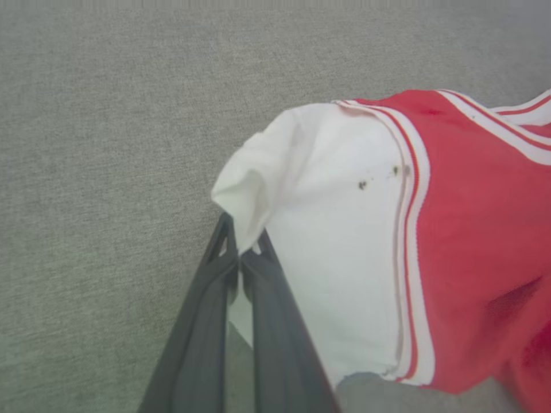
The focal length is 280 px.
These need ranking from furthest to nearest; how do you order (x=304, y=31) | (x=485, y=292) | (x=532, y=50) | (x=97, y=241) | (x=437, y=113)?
(x=532, y=50) → (x=304, y=31) → (x=437, y=113) → (x=485, y=292) → (x=97, y=241)

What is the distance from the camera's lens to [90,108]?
0.530 ft

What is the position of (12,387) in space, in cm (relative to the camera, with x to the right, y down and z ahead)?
(-11.2, 7.8, 10.7)

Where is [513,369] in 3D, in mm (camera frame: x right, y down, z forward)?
(123, 84, 149)

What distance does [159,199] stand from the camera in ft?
0.483

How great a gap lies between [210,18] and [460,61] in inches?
8.39

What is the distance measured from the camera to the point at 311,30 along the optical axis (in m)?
0.227

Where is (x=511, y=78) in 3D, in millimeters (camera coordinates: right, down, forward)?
(206, -111, 248)

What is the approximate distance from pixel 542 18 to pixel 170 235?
1.546 ft

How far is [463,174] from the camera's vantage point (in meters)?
0.176

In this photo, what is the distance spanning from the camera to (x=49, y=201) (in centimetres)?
13.6

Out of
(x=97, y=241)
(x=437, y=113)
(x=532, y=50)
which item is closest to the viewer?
(x=97, y=241)

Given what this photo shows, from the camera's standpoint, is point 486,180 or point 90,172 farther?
point 486,180

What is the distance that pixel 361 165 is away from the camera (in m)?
0.156

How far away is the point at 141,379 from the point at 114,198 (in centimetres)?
8.8

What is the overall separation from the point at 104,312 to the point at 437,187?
188 millimetres

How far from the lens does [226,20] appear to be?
0.707ft

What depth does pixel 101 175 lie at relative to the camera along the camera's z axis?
0.146 m

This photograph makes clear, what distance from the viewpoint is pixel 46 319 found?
118 millimetres

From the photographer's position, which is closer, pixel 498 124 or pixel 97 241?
pixel 97 241

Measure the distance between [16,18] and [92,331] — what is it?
0.245 metres

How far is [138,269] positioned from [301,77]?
165 mm
